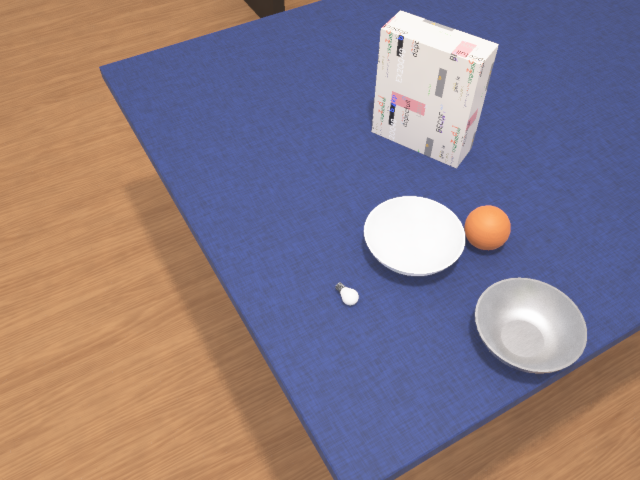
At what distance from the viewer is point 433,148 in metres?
1.05

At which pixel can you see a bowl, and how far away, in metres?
(414, 235), 0.952 metres

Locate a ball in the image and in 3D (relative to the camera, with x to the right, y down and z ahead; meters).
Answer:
[487,227], at (0.241, -0.018, 0.892)

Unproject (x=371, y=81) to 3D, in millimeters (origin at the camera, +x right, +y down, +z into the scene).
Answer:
(100, -308, 1204)

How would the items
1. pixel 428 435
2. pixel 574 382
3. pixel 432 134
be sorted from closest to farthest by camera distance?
1. pixel 428 435
2. pixel 432 134
3. pixel 574 382

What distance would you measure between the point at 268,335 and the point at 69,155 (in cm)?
139.4

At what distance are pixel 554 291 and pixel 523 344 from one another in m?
0.08

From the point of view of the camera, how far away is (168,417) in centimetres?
141.7

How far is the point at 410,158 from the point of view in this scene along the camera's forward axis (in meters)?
1.07

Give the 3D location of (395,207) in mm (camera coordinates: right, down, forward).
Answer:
(116, -50, 953)

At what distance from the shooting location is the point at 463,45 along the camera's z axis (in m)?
0.92

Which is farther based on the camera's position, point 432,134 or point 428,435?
point 432,134

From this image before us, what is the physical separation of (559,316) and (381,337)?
24.3cm

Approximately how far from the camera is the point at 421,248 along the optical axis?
0.94 metres

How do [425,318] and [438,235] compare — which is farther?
[438,235]

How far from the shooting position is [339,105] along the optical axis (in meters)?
1.16

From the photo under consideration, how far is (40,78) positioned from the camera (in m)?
2.22

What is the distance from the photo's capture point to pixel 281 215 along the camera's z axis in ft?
3.22

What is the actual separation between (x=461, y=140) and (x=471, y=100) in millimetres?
81
